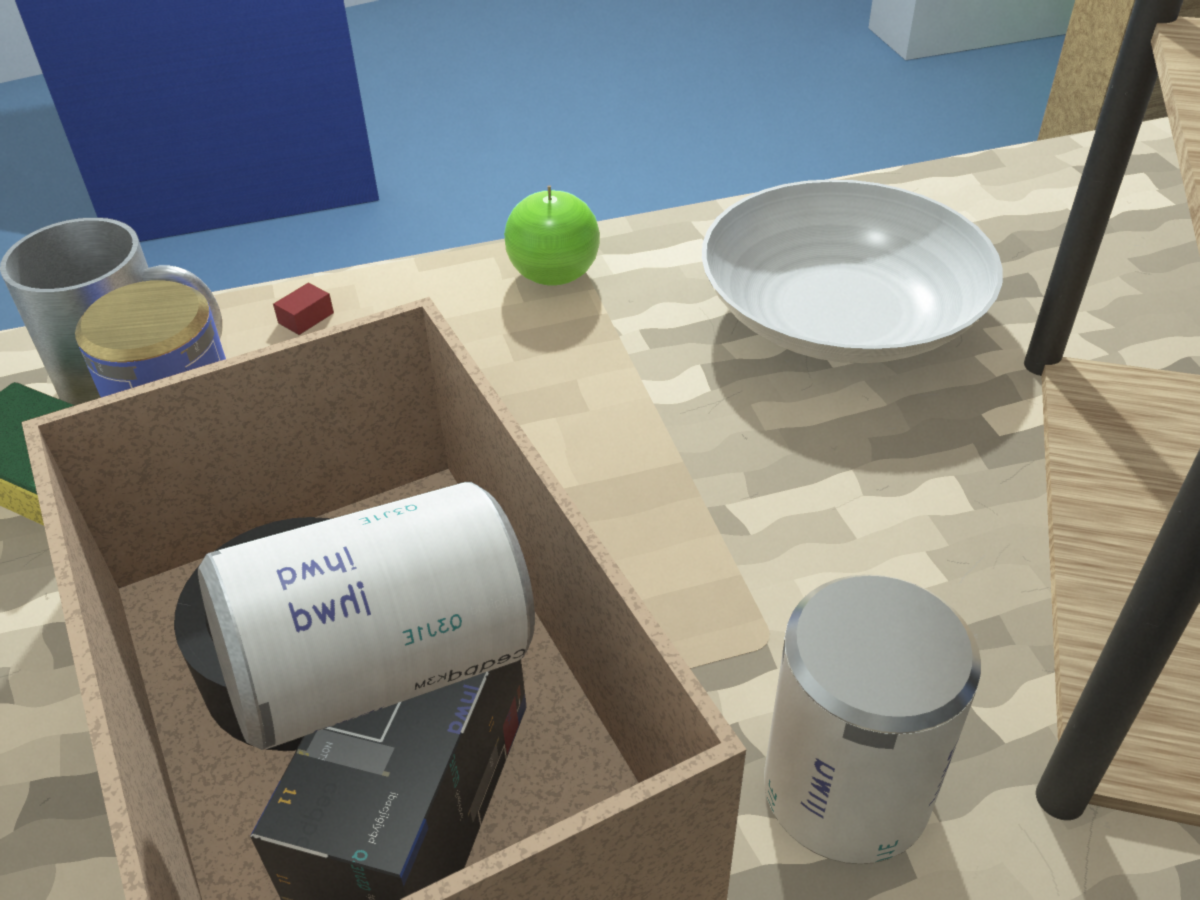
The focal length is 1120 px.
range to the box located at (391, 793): 0.42m
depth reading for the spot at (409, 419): 0.62m
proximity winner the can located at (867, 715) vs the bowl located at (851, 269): the can
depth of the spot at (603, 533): 0.62m
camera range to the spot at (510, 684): 0.50m
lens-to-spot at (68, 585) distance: 0.45m
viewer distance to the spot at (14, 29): 2.67m
